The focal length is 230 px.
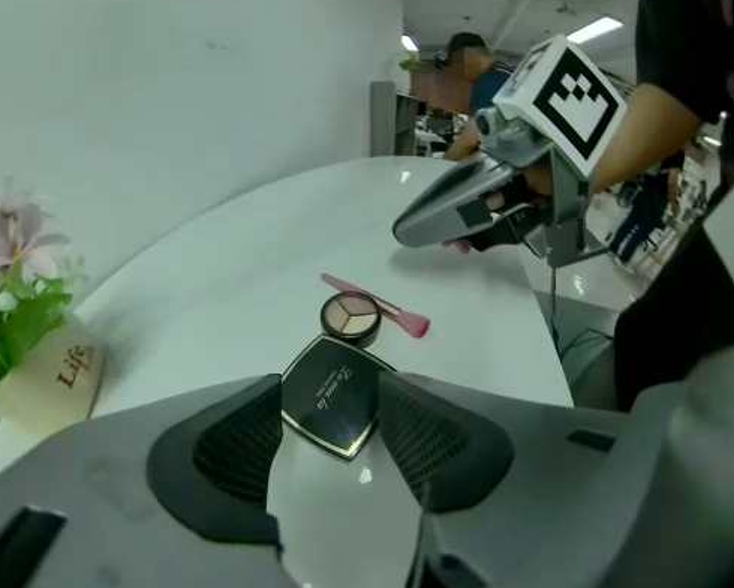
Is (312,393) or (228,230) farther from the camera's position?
(228,230)

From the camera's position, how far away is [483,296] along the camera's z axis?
0.222 metres

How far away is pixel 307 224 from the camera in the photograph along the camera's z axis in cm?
31.6

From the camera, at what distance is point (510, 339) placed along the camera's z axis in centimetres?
18.7

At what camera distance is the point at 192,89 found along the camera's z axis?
221mm

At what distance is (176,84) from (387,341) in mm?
491

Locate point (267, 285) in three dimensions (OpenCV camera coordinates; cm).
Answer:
(-10.3, -0.7, 22.1)

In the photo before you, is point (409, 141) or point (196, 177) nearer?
point (196, 177)

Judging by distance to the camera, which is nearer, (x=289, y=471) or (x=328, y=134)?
(x=289, y=471)

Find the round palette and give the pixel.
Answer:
(351, 318)

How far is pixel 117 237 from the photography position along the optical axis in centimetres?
21.0

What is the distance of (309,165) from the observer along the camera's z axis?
64.1cm

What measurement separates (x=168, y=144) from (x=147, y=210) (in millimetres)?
118

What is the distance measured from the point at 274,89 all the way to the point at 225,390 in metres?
0.645

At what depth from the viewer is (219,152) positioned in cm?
33.2

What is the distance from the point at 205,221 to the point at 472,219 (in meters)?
0.409

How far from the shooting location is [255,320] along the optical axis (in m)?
0.189

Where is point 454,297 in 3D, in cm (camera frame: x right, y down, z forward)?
(8.6, 0.5, 22.0)
